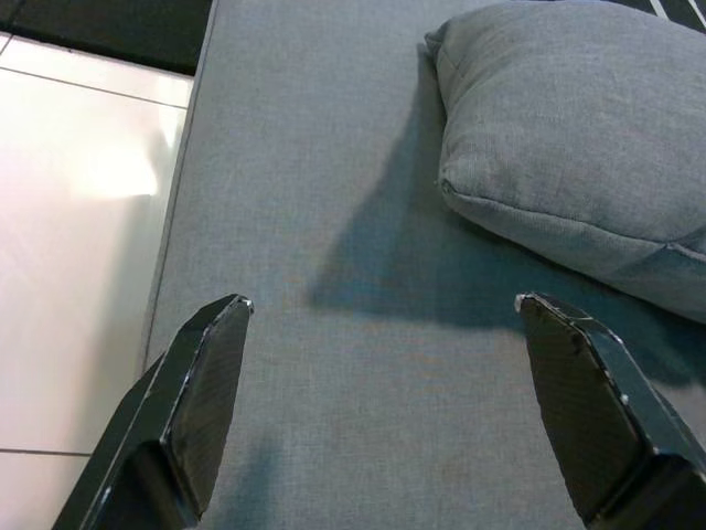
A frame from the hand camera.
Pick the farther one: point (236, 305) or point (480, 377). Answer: Point (480, 377) is deeper.
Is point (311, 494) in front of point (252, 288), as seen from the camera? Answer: Yep
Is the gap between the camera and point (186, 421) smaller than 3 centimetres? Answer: Nope
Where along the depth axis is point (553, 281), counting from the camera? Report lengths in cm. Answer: 30 centimetres or so.
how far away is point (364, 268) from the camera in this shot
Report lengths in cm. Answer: Somewhere near 29 centimetres.
